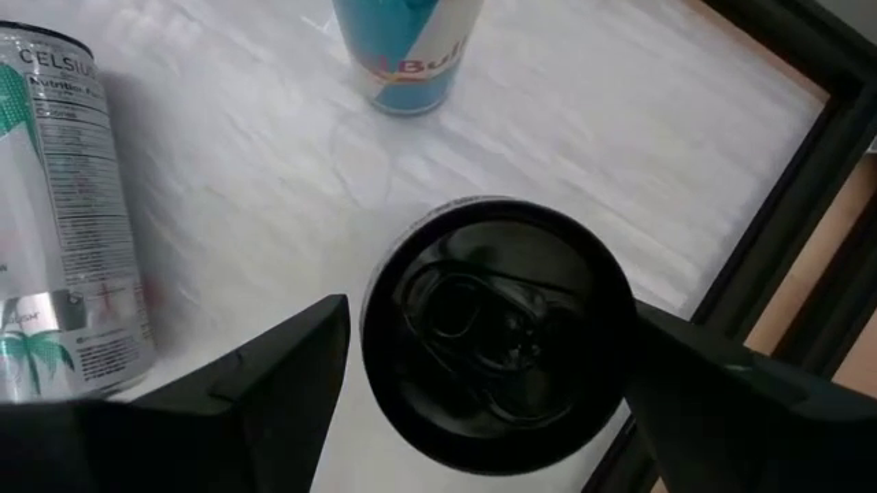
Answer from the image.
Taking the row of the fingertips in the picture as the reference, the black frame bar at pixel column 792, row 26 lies above it.
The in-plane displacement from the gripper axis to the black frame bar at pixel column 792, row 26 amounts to 18.9 cm right and 8.3 cm up.
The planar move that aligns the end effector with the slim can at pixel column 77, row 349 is 15.7 cm left and 4.8 cm down.
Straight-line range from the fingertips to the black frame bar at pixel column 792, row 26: 27.1 cm.
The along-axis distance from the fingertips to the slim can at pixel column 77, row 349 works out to 5.6 cm.
